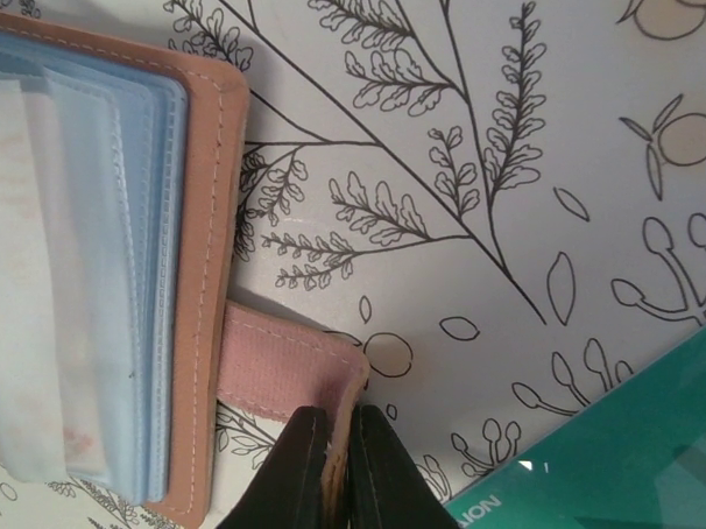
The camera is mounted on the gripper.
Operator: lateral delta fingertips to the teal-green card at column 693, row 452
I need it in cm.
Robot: Right by 5.4cm.
